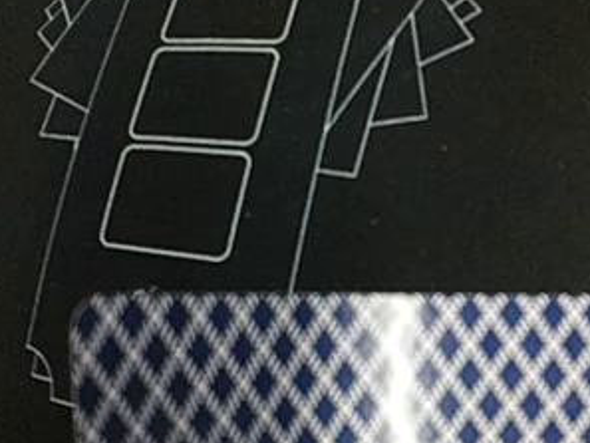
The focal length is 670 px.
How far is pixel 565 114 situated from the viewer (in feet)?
0.570

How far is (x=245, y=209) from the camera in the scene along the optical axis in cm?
19.3

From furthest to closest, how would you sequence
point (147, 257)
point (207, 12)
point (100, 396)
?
point (207, 12) → point (147, 257) → point (100, 396)

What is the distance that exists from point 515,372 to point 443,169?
127 mm

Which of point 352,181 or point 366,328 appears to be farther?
point 352,181

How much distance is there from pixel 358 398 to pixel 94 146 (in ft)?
0.591

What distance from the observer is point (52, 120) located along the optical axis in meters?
0.227

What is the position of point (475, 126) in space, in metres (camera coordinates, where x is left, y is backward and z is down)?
(-0.049, -0.180, -0.027)

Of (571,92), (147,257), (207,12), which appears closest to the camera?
(571,92)

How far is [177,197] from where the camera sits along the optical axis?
201 millimetres

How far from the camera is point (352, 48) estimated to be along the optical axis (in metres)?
0.199

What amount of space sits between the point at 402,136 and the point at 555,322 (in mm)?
133

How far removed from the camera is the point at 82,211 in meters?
0.211

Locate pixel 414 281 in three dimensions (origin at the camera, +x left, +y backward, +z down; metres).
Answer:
(-0.031, -0.173, 0.016)

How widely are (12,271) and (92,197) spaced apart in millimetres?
38

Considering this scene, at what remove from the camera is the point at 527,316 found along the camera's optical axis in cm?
5.8

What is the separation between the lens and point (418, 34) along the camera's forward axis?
194 mm

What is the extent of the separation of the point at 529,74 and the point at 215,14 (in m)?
0.104

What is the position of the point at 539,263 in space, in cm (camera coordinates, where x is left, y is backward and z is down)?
(-6.3, -16.4, 1.0)

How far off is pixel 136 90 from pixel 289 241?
0.259ft

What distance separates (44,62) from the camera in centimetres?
23.7

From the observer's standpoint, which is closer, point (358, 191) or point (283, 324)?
point (283, 324)

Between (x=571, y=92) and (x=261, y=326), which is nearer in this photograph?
(x=261, y=326)
